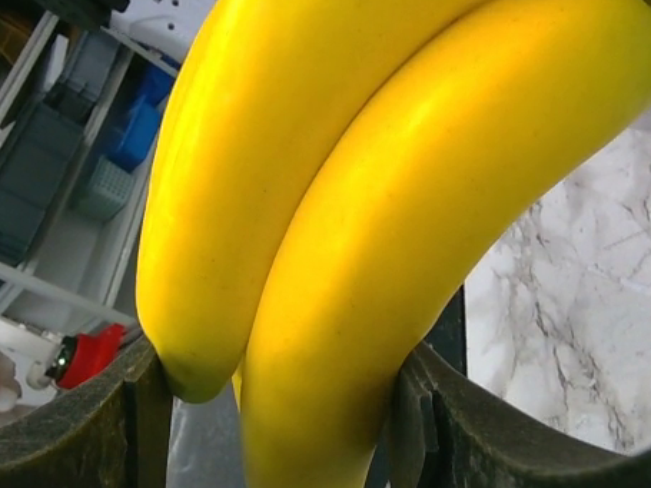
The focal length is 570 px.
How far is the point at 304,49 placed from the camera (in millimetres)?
93

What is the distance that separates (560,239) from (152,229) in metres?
0.399

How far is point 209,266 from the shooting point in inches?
4.25

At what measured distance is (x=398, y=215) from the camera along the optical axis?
0.098 metres

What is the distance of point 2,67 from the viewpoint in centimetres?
220.4

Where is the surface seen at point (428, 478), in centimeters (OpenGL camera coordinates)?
(1.8, -4.0, -9.5)

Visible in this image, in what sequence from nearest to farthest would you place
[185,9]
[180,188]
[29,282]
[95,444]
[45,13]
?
[95,444] → [180,188] → [185,9] → [29,282] → [45,13]

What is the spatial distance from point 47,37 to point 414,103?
2.624m

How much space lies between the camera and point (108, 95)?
2384 mm

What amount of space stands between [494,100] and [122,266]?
219.3 cm

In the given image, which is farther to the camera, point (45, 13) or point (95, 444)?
point (45, 13)

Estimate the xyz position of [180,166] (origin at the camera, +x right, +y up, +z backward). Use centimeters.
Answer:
(-2.6, 1.4, -10.3)

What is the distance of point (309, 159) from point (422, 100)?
2.2cm

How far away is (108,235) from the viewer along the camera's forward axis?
236.4 cm

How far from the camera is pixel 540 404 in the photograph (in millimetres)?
394

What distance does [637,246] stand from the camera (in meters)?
0.393

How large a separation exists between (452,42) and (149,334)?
3.25 inches

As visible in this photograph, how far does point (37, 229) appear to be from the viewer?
6.130ft

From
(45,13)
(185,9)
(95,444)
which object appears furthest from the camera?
(45,13)

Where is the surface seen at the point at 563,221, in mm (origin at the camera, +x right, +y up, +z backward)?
(188, 18, -452)

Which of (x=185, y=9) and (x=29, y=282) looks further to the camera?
(x=29, y=282)
